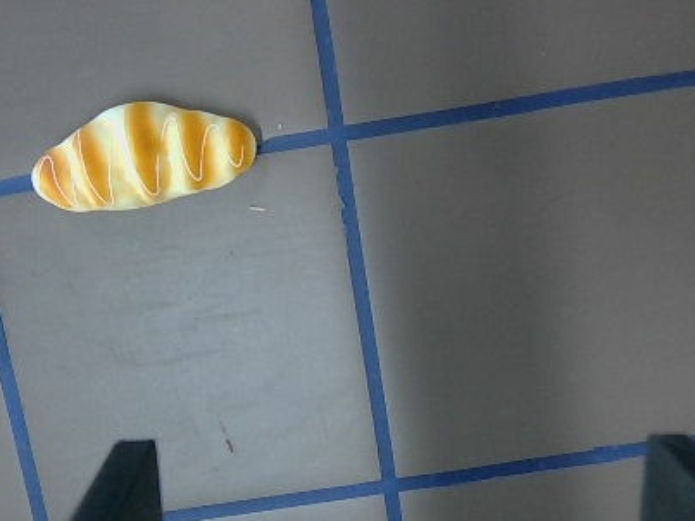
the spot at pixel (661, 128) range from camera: 502 mm
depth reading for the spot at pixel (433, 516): 547 mm
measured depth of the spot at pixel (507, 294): 521 mm
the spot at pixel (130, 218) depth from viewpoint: 513 mm
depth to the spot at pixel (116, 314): 524 mm
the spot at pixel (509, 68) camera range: 496 mm
